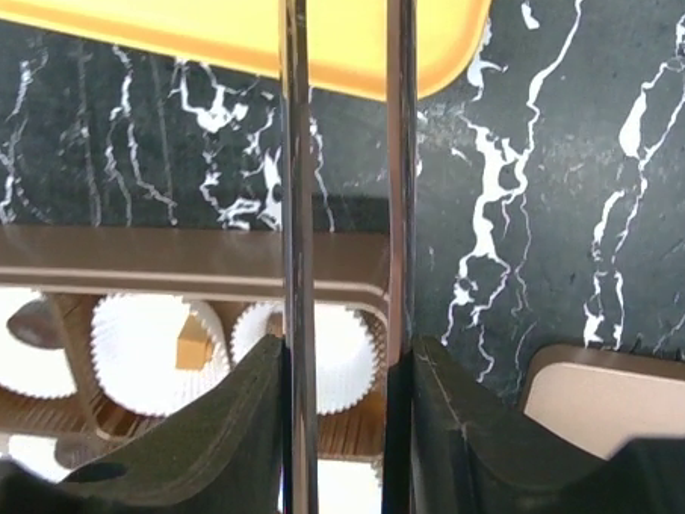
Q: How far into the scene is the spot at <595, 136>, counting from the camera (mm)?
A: 274 mm, roughly.
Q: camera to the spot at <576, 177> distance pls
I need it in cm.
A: Maybe 28.4 cm.
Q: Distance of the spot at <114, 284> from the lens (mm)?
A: Estimated at 290 mm.
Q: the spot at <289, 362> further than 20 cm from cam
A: no
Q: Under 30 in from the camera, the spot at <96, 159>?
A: yes
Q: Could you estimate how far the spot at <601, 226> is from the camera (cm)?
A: Depth: 29.3 cm.
